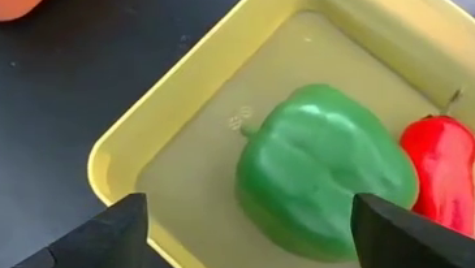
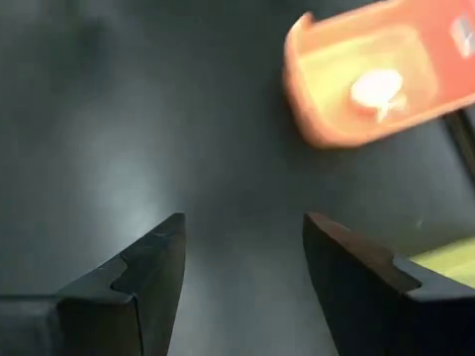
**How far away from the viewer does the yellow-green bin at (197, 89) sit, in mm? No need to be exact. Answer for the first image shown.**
About 230 mm

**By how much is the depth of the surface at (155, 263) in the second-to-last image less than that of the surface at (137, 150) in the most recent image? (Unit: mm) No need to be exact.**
51 mm

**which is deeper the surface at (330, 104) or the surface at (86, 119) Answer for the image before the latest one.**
The surface at (86, 119)

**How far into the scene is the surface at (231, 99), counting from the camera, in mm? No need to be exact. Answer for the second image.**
About 293 mm

